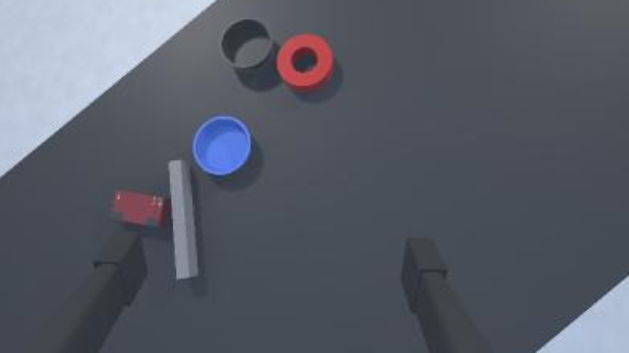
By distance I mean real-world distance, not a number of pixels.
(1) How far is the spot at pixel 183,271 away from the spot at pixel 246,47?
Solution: 27.2 cm
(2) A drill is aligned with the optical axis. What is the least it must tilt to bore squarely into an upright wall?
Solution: 79°
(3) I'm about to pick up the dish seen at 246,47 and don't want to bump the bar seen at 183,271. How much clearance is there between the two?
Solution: 12.5 cm
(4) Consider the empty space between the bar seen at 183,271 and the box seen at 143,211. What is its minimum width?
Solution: 1.0 cm
